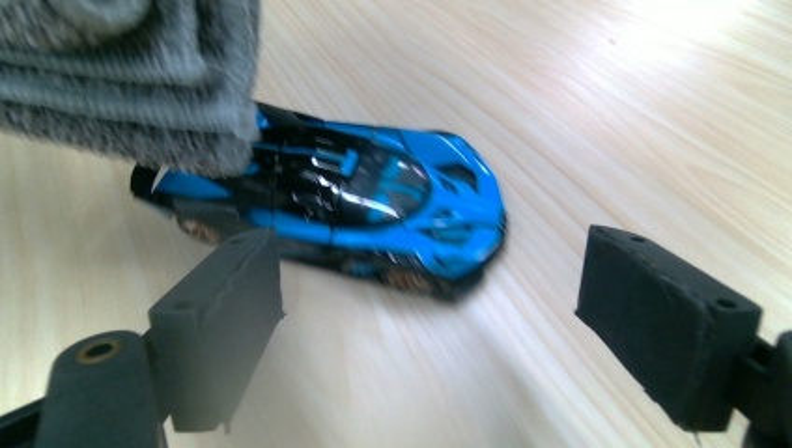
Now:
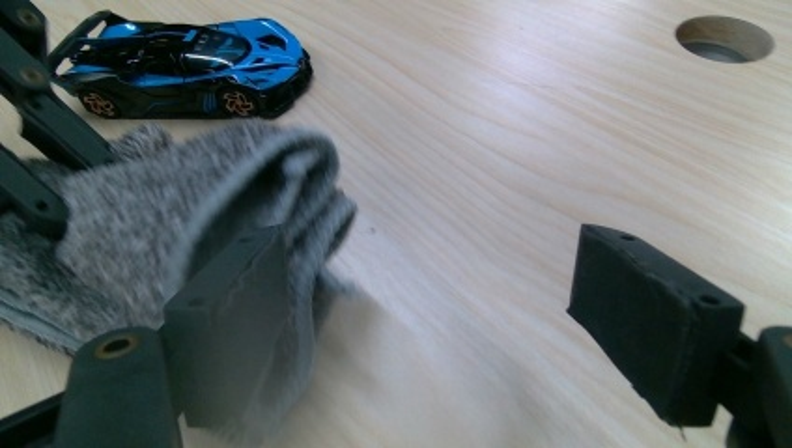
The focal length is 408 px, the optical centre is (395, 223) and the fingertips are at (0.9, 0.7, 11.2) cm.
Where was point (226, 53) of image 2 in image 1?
[395, 191]
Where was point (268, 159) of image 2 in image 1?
out of view
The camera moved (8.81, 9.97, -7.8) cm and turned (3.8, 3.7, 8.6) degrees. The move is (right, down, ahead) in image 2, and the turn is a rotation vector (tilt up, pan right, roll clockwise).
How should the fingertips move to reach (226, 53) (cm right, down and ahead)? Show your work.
Match in image 1: (395, 191)
Lens distortion: small
Without the rotation = (395, 191) rotated by (-3.8, -3.7, -8.6) degrees = (366, 220)
Shift in y = 220 - 53 = 167 px
Pixels from centre = 220 - 223 = -3 px
Depth = (focal length × move down - pixels from centre × move ahead) / shift = (408 × 9.97 - (-3) × (-7.8)) / 167 = (4067.76 - 23.4) / 167 = 4044.36 / 167 = 24.2 cm
Right of the camera ≈ -10.1 cm
Down from the camera ≈ -10.3 cm
Offset = (right, down, depth) - fingertips = (-10.1, -10.3, 24.2) - (0.9, 0.7, 11.2) = (-11.0, -11.0, 13.0) cm
Would the fingertips close on that exact spot? no
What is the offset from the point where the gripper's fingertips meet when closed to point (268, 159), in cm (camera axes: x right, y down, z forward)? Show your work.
Match in image 1: out of view, so can't triangulate
Depth ≈ 12.4 cm
Right of the camera = (x - centre x) × depth / focal length = (268 - 395) × 12.4 / 408 = -3.9 cm
Down from the camera = (y - centre y) × depth / focal length = (159 - 223) × 12.4 / 408 = -1.9 cm
Offset = (right, down, depth) - fingertips = (-3.9, -1.9, 12.4) - (0.9, 0.7, 11.2) = (-4.8, -2.6, 1.2) cm
Would the fingertips close on that exact spot? no
